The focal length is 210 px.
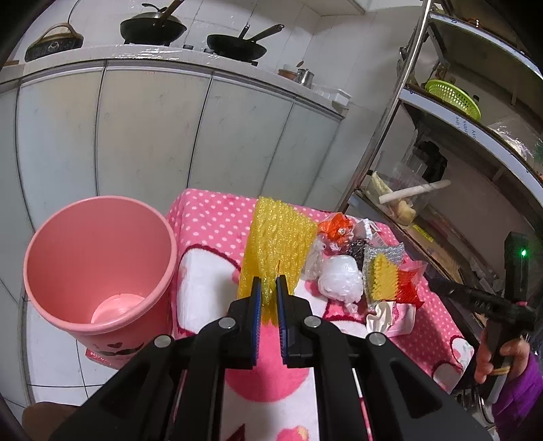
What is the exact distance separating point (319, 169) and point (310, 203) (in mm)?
232

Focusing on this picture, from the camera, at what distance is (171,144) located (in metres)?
0.67

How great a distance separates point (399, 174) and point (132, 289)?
0.77m

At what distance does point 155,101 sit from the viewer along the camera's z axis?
531 millimetres

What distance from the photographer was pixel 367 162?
58.1 centimetres

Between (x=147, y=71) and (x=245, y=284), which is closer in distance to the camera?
(x=245, y=284)

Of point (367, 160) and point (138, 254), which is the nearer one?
point (138, 254)

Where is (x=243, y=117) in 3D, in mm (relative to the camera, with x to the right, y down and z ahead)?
(-108, -459, 756)

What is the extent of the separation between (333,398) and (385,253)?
0.29 meters

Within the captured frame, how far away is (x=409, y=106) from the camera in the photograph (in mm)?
472

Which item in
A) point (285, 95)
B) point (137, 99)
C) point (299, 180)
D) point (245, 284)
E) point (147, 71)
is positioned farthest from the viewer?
point (299, 180)

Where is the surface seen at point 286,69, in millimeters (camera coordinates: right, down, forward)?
(110, -1063, 1079)

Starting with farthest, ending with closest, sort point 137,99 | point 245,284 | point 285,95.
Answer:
1. point 285,95
2. point 137,99
3. point 245,284

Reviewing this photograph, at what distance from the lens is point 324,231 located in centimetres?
31.9

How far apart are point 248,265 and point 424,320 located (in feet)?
1.21

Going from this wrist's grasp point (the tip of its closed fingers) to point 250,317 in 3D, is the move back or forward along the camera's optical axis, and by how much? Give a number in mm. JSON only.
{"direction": "back", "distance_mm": 47}

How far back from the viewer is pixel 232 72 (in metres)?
0.59

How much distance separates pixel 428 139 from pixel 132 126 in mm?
1184

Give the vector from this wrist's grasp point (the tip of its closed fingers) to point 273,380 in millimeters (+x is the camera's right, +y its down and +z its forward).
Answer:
(3, 103, 25)

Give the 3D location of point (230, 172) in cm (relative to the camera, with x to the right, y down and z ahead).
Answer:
(-18.0, -26.3, 90.8)

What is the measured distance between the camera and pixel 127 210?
271mm

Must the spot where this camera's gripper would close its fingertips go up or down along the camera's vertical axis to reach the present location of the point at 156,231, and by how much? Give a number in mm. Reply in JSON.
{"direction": "up", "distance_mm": 34}

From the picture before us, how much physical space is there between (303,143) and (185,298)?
1.00 metres

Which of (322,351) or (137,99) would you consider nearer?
(322,351)

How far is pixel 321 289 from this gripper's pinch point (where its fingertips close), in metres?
0.14

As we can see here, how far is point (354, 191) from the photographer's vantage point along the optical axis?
0.63m

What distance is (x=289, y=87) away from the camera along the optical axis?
2.446 ft
